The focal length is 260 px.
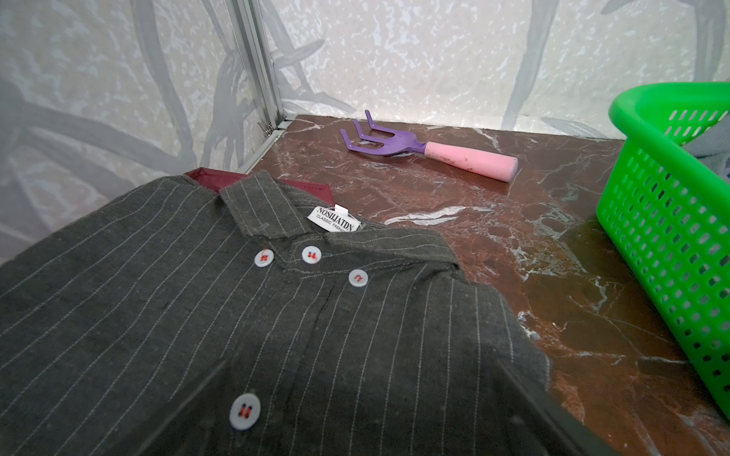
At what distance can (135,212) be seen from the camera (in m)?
0.155

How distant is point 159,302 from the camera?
0.417ft

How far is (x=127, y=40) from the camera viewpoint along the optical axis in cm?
24.5

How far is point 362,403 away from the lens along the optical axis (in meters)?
0.106

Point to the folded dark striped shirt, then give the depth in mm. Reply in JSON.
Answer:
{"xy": [236, 317], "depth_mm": 127}

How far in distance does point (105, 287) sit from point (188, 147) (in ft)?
0.828

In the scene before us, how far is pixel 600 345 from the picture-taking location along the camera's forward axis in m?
0.175

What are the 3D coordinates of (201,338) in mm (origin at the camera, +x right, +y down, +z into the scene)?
(-76, 48, 118)

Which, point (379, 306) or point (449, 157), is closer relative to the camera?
point (379, 306)

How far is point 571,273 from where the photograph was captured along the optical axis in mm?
214

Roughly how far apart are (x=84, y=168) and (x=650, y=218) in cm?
45.7

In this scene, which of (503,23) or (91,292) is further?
(503,23)

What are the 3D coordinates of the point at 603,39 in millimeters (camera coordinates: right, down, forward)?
(291, -215, 316)

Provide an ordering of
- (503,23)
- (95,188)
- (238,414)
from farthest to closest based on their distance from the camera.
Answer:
(503,23) > (95,188) > (238,414)

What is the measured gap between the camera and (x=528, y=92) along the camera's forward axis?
0.368 meters

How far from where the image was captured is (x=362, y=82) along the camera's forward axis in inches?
15.98

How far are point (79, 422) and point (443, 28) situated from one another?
450 millimetres

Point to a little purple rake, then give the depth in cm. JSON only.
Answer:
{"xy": [426, 153], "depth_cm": 31.9}

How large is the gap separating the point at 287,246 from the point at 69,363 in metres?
0.099
